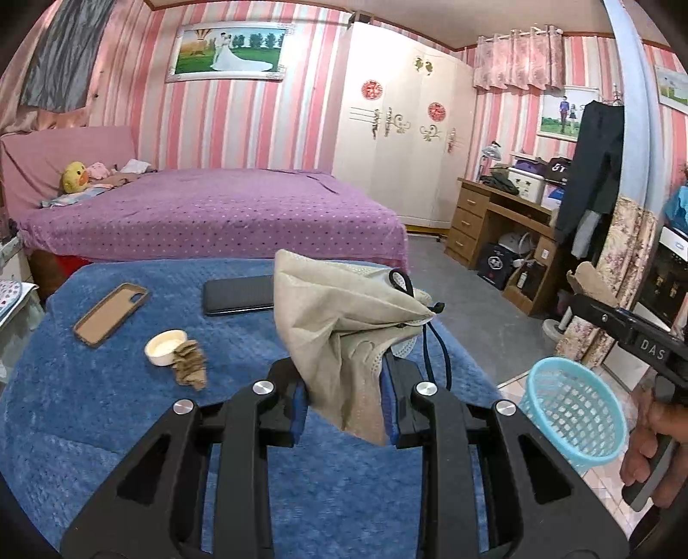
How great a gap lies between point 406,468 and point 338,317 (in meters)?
0.211

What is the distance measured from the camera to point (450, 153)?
2510mm

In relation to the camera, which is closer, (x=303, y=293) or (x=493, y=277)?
(x=303, y=293)

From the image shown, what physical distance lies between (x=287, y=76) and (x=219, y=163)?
1.185 metres

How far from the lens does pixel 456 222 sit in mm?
2244

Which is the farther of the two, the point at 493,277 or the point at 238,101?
the point at 238,101

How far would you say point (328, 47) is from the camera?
7.011 feet

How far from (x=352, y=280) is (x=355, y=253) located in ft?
3.414

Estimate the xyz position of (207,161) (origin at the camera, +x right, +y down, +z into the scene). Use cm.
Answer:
(-145.0, -120.1, 239.4)

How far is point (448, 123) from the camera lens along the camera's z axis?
2.349m

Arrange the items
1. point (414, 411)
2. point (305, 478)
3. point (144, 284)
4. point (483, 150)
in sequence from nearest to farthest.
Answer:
1. point (414, 411)
2. point (305, 478)
3. point (144, 284)
4. point (483, 150)

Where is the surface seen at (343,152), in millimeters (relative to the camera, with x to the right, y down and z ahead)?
(-2, -1095, 2225)

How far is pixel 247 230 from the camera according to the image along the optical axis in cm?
96.8

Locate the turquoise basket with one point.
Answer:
(576,413)

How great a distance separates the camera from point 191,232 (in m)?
0.897

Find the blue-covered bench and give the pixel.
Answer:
(107,409)

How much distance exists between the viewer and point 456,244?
224.6 centimetres

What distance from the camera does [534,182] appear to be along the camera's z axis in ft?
5.397

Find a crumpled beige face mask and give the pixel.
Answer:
[344, 327]

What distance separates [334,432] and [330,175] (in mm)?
2330
